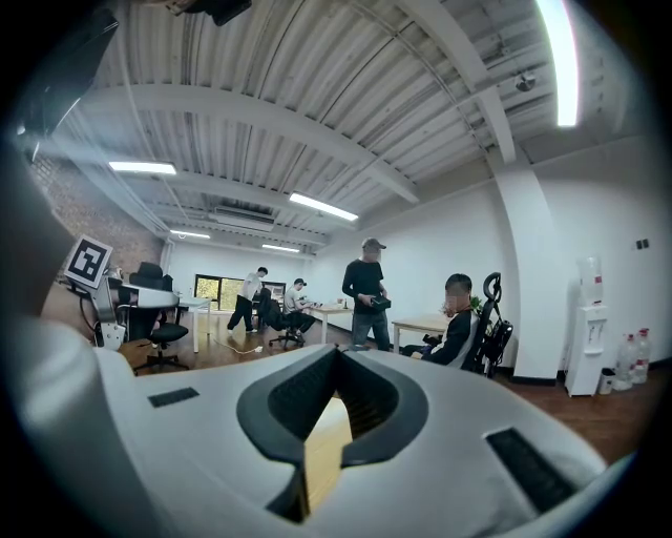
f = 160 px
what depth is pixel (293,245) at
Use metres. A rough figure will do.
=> The depth is 5.21 m.
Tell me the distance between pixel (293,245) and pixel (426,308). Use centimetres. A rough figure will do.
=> Approximately 435 cm.
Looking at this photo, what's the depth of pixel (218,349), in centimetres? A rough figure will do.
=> About 196 cm from the camera.
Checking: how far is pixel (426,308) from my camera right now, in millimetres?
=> Pixel (426,308) sits about 2178 mm away.
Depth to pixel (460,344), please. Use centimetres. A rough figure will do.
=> That's 73 cm.
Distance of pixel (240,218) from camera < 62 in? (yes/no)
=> no
